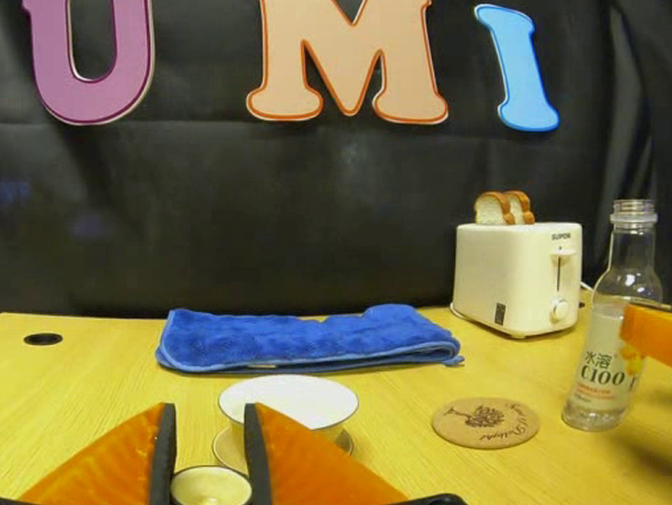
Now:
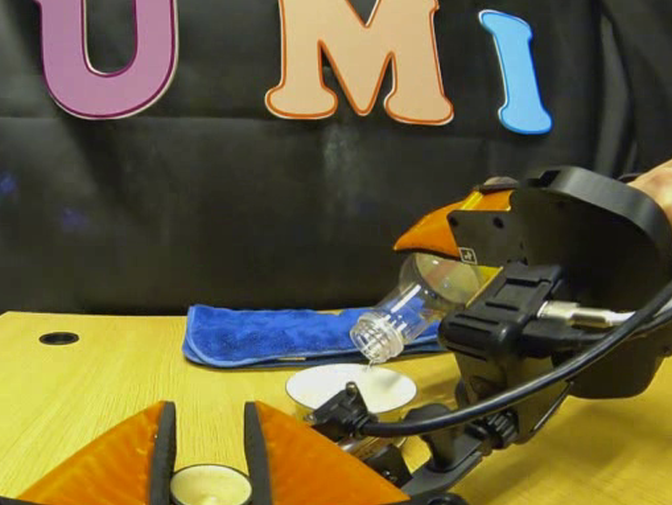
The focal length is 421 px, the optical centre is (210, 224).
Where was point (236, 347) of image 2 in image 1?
[204, 352]
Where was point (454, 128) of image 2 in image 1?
[450, 127]
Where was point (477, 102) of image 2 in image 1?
[474, 99]
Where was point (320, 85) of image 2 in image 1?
[303, 85]
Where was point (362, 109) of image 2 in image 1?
[349, 109]
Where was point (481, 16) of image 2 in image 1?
[477, 11]
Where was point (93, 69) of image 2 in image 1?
[78, 75]
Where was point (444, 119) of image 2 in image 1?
[437, 118]
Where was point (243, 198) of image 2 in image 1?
[229, 202]
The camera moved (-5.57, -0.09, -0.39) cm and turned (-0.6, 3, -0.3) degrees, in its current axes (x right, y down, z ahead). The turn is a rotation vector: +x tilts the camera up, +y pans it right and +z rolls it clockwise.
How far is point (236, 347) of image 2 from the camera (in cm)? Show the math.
Same point in image 1: (204, 352)
Lens distortion: too large to triangulate
Depth by eye ≈ 43.3 cm
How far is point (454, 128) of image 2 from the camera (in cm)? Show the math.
Same point in image 1: (450, 127)
Lens distortion: too large to triangulate
Depth by eye ≈ 63.1 cm
